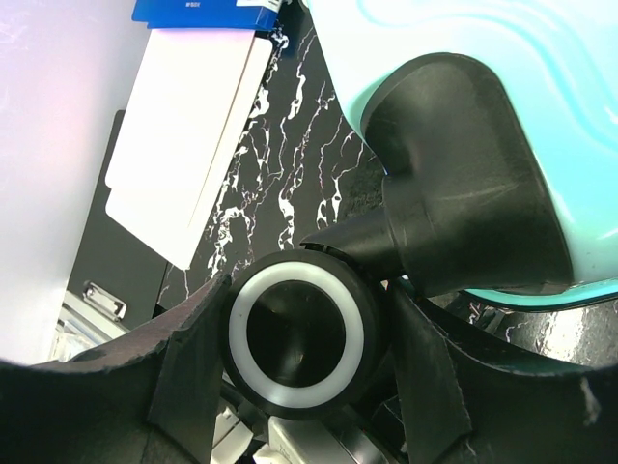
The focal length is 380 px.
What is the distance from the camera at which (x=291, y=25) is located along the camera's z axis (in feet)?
1.48

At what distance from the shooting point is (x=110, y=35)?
1.905 ft

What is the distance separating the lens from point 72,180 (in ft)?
1.97

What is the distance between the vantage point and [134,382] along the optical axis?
6.6 centimetres

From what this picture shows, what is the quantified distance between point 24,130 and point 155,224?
0.23 meters

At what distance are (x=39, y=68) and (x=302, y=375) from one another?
61.6cm

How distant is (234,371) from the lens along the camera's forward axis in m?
0.12

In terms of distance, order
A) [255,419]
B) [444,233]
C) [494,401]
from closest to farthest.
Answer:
[494,401], [444,233], [255,419]

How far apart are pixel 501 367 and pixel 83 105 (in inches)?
26.89

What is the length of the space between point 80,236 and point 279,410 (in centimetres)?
64.0

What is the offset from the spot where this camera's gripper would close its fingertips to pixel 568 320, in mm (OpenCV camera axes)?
(195, 44, 134)

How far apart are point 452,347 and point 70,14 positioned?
67.8 cm

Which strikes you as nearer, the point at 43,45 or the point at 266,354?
the point at 266,354

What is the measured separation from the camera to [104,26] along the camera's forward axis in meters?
0.57

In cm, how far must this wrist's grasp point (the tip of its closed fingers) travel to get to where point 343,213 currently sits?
24.5

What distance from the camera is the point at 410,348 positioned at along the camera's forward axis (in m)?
0.11

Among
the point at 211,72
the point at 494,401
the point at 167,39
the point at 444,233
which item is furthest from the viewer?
the point at 167,39

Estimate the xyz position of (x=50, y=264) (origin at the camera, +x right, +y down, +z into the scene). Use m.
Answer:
(-0.426, 0.046, 0.608)

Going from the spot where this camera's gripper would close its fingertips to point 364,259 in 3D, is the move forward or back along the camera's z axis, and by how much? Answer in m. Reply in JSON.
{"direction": "back", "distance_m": 0.022}

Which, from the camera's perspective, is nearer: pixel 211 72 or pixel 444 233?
pixel 444 233

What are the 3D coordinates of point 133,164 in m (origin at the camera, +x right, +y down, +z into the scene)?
(-0.270, -0.108, 0.568)

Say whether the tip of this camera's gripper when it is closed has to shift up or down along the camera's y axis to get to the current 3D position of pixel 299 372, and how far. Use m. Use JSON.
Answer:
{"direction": "down", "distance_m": 0.025}

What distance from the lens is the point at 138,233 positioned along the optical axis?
1.796ft

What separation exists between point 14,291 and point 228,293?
0.62 metres

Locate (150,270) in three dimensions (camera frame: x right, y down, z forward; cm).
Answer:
(-22.8, 4.8, 52.7)

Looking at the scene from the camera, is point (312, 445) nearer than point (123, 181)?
Yes

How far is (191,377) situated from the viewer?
0.10m
